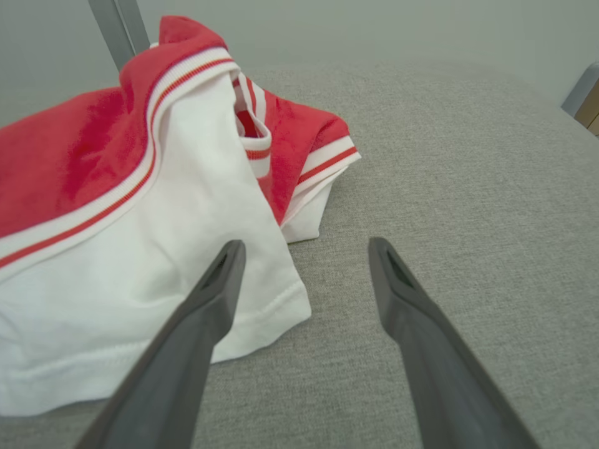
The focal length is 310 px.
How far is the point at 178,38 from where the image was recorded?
0.454 feet

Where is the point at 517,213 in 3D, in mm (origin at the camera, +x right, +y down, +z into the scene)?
(142, -7, 199)

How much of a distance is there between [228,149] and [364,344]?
10.7 centimetres

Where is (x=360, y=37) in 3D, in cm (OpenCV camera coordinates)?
(11.7, -35.9, 58.3)

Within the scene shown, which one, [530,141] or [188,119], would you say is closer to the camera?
[188,119]

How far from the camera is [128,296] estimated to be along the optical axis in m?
0.123

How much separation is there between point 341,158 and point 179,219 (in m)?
0.094

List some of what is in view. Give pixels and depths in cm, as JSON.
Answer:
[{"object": "white sleeve", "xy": [133, 281], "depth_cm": 12.6}]

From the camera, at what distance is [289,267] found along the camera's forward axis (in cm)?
13.0

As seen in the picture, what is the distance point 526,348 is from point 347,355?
0.287 feet

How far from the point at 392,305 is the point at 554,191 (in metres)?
0.209

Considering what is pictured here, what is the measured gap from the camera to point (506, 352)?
0.479 feet

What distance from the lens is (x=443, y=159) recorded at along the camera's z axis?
229mm

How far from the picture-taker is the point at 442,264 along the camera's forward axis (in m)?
0.173

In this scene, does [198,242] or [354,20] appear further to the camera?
[354,20]

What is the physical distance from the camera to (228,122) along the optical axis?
0.121 meters

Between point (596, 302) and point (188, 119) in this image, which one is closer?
point (188, 119)

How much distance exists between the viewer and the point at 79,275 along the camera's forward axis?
121 millimetres
